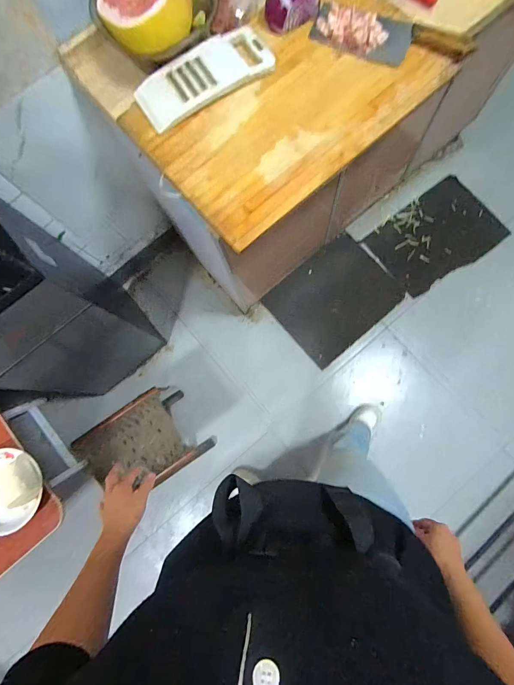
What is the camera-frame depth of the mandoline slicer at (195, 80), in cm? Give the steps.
Edge pixels: (141, 111), (262, 42)
Real size across the line of sight ≈ 25.7 cm
Apparent size = √((262 - 141)² + (111 - 42)²) = 139 px
Focal length ≈ 340 px
Depth = focal length · real size / apparent size = 340 · 25.7 / 139 = 62.9 cm
